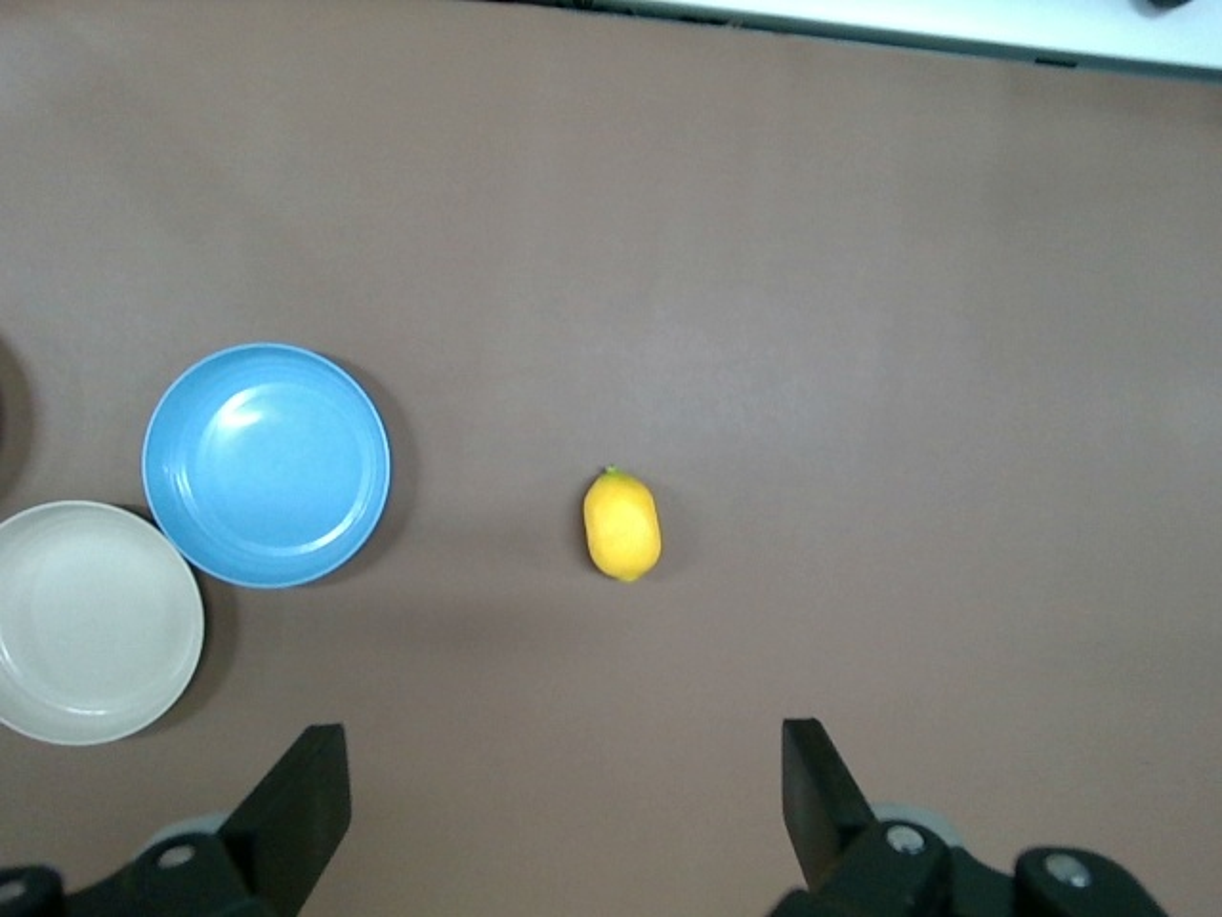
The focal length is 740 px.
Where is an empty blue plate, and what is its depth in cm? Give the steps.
Pixel: (268, 465)
Opposite edges: (179, 378), (354, 553)
Apparent size = √((354 - 179)² + (553 - 378)²) = 247 px
Actual size ≈ 20.0 cm
Distance from the camera = focal length × actual size / apparent size = 740 × 20.0 / 247 = 59.9 cm
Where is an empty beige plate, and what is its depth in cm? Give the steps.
Pixel: (86, 623)
Opposite edges: (102, 503), (102, 742)
Apparent size = 742 - 503 = 239 px
Actual size ≈ 19.5 cm
Distance from the camera = focal length × actual size / apparent size = 740 × 19.5 / 239 = 60.4 cm
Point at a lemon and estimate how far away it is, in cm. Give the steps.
Pixel: (621, 526)
Opposite edges: (613, 466), (629, 581)
Apparent size = √((629 - 613)² + (581 - 466)²) = 116 px
Actual size ≈ 9.3 cm
Distance from the camera = focal length × actual size / apparent size = 740 × 9.3 / 116 = 59.3 cm
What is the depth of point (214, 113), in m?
0.61
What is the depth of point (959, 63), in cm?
63.2
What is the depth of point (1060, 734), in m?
0.65
